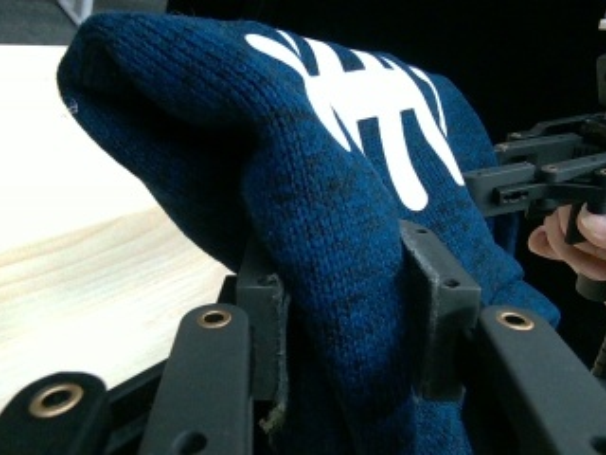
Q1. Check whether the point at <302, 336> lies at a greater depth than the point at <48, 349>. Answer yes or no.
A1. No.

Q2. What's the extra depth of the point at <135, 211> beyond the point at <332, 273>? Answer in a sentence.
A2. The point at <135, 211> is farther from the camera than the point at <332, 273> by 10.0 inches.

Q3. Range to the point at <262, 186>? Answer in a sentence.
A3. The point at <262, 186> is at a depth of 3.1 inches.

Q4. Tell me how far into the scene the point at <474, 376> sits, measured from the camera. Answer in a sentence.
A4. The distance from the camera to the point at <474, 376> is 2.8 inches.

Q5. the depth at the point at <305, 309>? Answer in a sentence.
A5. The depth of the point at <305, 309> is 3.2 inches.

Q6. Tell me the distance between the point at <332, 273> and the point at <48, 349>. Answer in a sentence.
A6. The distance separating the point at <332, 273> and the point at <48, 349> is roughly 9.1 inches.

